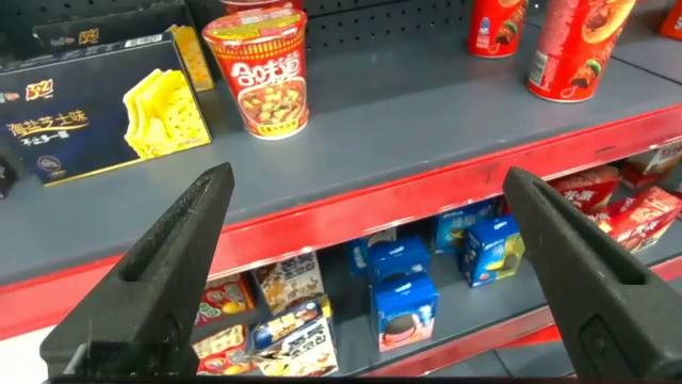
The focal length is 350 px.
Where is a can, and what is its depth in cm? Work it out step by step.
Location: (586, 21)
Endpoints: (541, 34), (610, 55)
Size in pixels = sqrt((610 - 541)^2 + (55 - 34)^2) = 72 px
True size ≈ 6.9 cm
Distance from the camera = focal length * true size / size in pixels = 350 * 6.9 / 72 = 33.5 cm
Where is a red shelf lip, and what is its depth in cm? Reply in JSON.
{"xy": [261, 240], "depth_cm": 28.5}
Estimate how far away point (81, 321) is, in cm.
6.9
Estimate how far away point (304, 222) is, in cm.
29.3
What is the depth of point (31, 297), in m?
0.252
